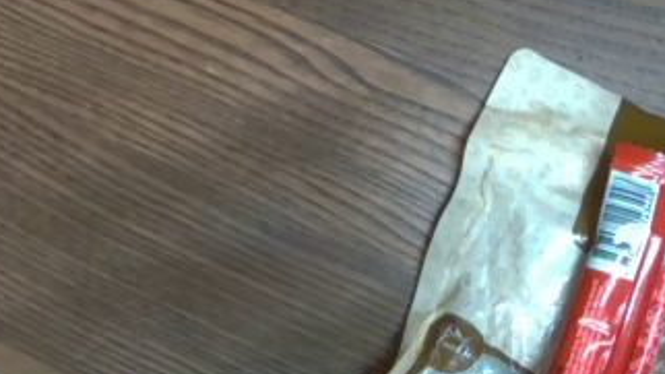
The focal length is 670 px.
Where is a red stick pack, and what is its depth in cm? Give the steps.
Pixel: (661, 191)
Endpoints: (564, 333), (652, 362)
Apparent size = √((652 − 564)² + (362 − 333)²) = 93 px
Physical size ≈ 2.8 cm
Distance = focal length × physical size / apparent size = 670 × 2.8 / 93 = 20.2 cm
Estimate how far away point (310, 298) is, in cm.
25.7
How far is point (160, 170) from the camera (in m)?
0.262
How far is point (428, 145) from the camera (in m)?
0.255
